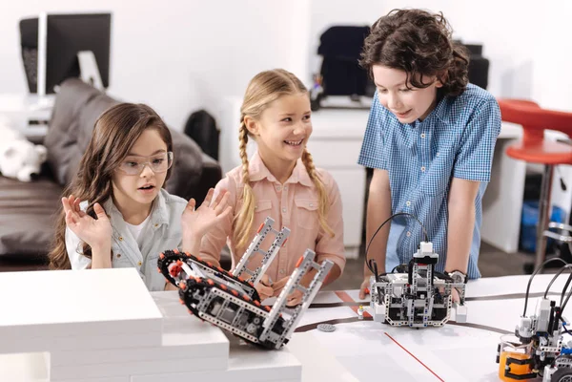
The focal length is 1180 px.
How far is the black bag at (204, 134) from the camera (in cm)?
528.2
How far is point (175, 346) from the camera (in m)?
1.787
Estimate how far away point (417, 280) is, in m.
2.170
